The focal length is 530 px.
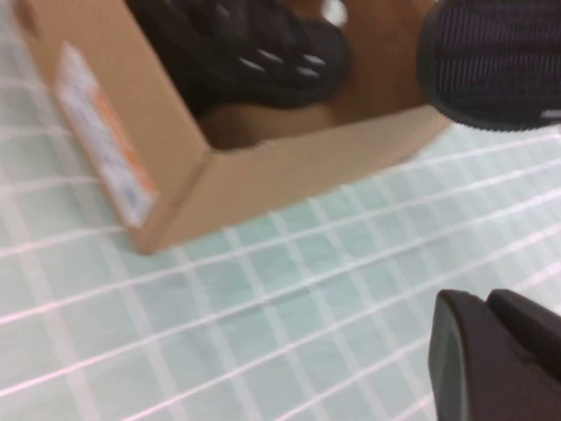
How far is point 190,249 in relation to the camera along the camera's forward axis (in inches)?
14.66

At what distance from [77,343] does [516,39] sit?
32.3 cm

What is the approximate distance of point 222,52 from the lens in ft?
1.265

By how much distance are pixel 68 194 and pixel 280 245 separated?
0.158 meters

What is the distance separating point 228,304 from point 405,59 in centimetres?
28.2

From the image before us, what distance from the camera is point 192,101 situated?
0.411 meters

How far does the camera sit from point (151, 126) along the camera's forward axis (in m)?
0.279

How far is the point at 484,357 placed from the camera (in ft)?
0.265

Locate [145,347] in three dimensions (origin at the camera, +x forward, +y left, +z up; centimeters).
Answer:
(32.7, 8.1, -8.0)

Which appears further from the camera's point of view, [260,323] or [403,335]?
[403,335]

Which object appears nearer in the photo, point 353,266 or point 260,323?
point 260,323

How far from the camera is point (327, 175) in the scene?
1.342 feet

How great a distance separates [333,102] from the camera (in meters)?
0.524

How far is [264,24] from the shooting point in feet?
1.308

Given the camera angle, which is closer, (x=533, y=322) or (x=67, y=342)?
(x=533, y=322)

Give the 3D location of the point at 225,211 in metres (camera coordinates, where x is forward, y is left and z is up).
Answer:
(0.351, 0.034, 0.004)

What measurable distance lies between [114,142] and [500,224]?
0.423m

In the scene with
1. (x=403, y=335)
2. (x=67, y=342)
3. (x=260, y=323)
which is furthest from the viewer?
(x=403, y=335)

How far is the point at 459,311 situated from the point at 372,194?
15.74 inches

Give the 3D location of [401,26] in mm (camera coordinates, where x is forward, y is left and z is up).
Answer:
(479, -111, 172)

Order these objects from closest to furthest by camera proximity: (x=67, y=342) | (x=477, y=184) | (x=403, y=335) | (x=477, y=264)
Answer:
1. (x=67, y=342)
2. (x=403, y=335)
3. (x=477, y=264)
4. (x=477, y=184)

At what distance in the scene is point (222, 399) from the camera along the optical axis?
0.335 m

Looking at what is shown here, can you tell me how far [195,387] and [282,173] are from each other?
145mm
